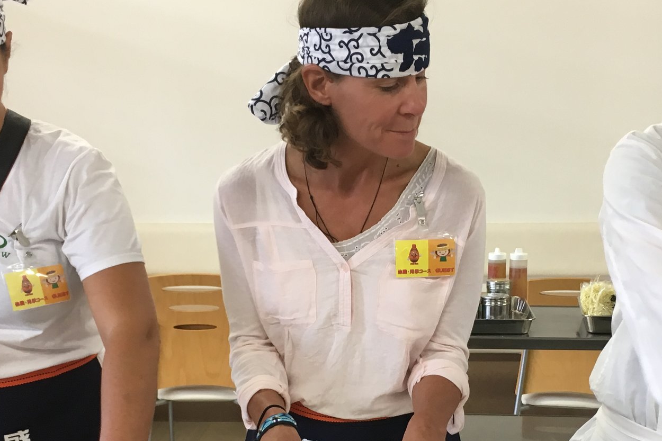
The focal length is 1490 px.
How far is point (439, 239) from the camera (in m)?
2.04
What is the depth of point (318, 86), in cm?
198.1
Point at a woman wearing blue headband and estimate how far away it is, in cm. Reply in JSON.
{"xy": [352, 274], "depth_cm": 204.0}
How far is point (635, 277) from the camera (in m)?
1.73
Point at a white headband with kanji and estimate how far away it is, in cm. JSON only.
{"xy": [350, 58], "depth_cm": 190.7}
